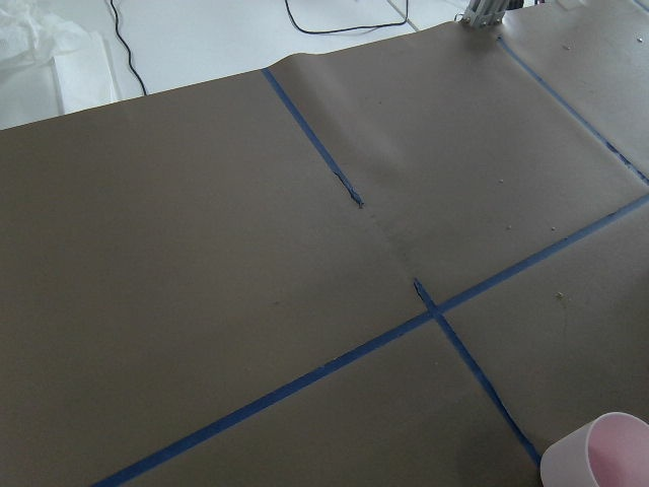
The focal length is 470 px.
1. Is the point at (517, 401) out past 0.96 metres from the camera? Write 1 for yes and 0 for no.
0
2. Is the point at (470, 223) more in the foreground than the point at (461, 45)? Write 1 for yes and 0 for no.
1
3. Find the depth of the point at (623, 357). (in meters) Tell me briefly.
0.496 metres, roughly.
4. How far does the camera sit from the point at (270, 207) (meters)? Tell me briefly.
0.520 metres from the camera.
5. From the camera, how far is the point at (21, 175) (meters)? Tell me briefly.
Depth: 0.489 metres.
